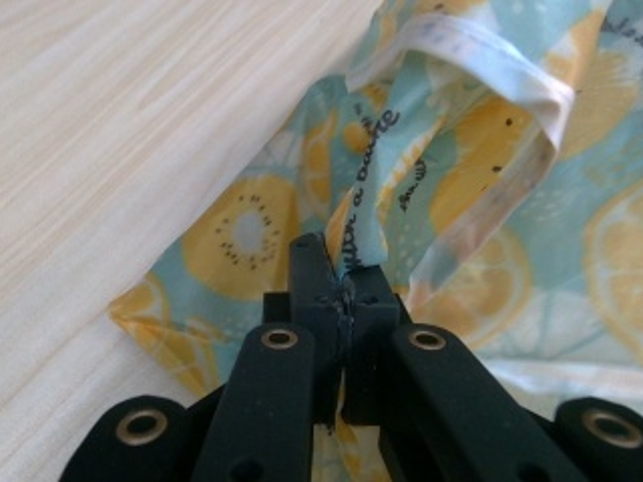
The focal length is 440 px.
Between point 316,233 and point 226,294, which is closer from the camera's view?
point 316,233

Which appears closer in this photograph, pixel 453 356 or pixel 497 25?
pixel 453 356

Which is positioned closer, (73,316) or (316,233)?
(316,233)

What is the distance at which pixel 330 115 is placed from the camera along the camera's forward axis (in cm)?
15.6

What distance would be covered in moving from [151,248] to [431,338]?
0.13m

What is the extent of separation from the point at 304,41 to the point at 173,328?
15.5 centimetres

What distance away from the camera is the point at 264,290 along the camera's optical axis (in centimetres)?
15.7

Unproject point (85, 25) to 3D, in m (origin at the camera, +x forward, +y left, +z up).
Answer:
(0.211, 0.120, 0.109)

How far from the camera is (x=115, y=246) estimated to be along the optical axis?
167 mm

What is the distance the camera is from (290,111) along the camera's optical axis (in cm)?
20.2

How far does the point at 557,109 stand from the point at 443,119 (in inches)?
0.91

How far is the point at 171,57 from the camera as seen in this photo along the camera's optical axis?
20.8 centimetres

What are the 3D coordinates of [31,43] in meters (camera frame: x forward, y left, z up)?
(0.203, 0.143, 0.098)

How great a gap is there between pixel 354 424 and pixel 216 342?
77mm

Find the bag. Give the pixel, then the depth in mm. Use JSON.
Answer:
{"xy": [503, 201], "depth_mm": 124}

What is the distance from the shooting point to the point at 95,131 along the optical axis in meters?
0.19

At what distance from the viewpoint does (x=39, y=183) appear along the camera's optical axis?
17.4cm

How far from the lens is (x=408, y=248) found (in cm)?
13.7
